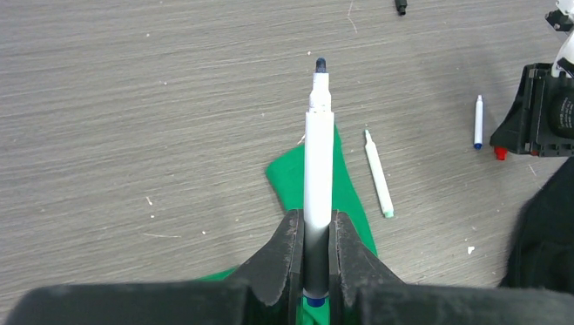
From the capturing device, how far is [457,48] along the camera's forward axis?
0.535 meters

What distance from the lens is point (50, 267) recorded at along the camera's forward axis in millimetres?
375

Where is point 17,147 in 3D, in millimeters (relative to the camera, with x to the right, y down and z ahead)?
(-279, -15, 415)

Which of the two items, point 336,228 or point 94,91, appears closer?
point 336,228

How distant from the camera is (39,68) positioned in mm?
451

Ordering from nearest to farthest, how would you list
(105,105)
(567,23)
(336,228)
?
(336,228) → (567,23) → (105,105)

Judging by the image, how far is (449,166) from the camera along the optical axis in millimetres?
462

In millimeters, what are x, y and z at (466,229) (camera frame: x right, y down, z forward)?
(217, 81, 434)

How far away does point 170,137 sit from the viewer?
1.435 ft

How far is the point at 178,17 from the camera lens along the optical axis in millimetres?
497

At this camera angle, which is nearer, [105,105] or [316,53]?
[105,105]

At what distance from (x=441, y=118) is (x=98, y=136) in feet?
1.362

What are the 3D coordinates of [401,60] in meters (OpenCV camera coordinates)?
(0.160, -0.141, 0.515)

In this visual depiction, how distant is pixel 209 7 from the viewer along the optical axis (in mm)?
509

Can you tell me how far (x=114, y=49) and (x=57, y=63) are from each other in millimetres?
62

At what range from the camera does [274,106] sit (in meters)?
0.466

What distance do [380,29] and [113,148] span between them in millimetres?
379

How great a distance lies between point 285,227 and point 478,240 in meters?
0.394

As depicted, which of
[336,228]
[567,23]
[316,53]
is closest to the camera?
[336,228]

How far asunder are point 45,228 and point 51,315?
1.375 ft

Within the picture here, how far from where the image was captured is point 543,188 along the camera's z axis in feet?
1.523

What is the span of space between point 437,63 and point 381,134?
0.151 metres

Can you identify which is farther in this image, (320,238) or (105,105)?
(105,105)
